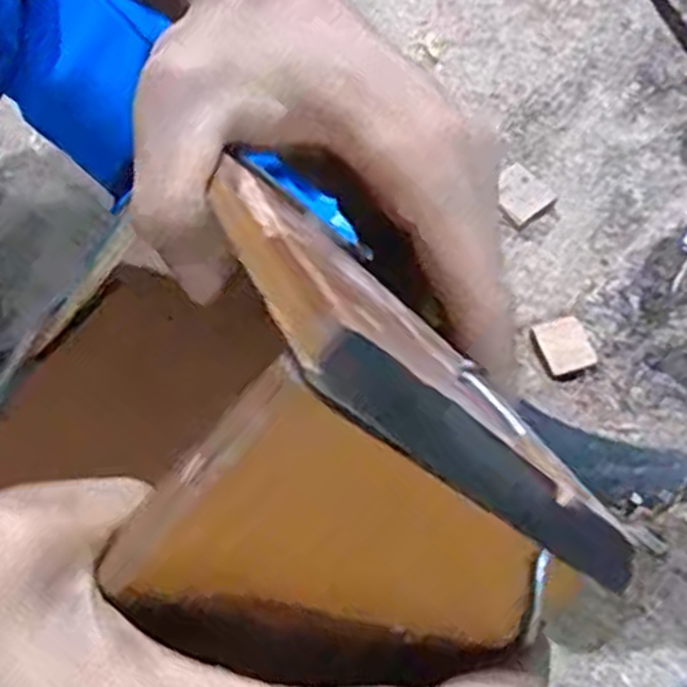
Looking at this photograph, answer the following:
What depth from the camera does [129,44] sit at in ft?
1.52

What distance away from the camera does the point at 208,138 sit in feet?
0.71

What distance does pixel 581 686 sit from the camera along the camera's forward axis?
1.609 feet

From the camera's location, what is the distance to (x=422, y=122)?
229mm

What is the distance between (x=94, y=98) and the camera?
477 millimetres

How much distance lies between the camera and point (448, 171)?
22.5 cm

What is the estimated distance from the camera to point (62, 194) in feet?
2.05

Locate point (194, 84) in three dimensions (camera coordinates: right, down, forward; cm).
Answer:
(-3.8, -6.3, 21.9)

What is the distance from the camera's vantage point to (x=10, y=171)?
0.62 meters

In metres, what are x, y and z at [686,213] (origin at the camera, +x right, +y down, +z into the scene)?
(0.232, -0.088, 0.667)

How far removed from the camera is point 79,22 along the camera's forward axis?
459 mm

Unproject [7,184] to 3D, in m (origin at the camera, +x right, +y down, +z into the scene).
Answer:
(-0.244, -0.115, 0.617)
